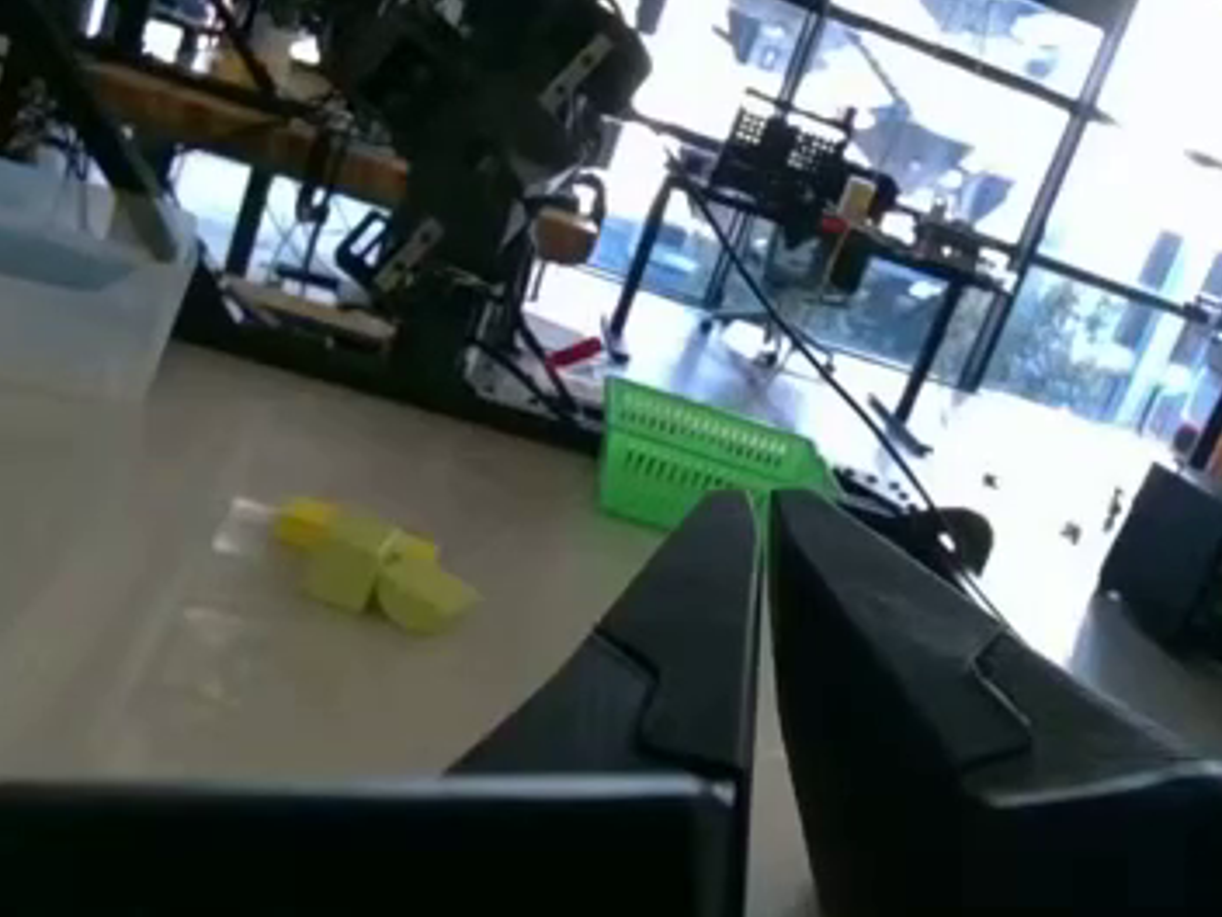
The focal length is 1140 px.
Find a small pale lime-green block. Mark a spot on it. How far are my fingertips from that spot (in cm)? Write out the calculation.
Where the fingertips would meet: at (787, 549), depth ≈ 10.9 cm
Small pale lime-green block: at (425, 595), depth ≈ 47.7 cm
Ahead = object depth - fingertip depth = 47.7 - 10.9 = 36.8 cm
Right of the fingertips ≈ -11.7 cm
Down from the fingertips ≈ 8.3 cm
Straight-line distance = √(ahead² + right² + down²) = √(36.8² + (-11.7)² + 8.3²) = 39.5 cm
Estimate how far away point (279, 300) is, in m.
0.803
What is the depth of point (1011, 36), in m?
4.490
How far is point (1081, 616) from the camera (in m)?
3.384
